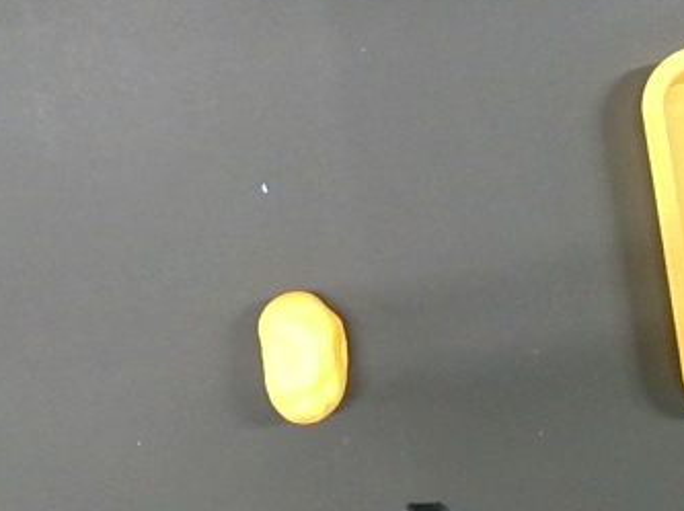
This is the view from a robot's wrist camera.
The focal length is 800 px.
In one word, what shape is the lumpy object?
Oval
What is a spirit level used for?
It is used to check whether a surface is perfectly horizontal or vertical.
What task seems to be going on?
Possibly putting the yellow object in the tray
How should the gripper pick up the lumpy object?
Grip it gently across its narrower sides so it doesn't slip or get squashed.
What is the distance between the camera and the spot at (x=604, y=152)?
60.2 cm
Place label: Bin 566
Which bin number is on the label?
The label says bin 566.
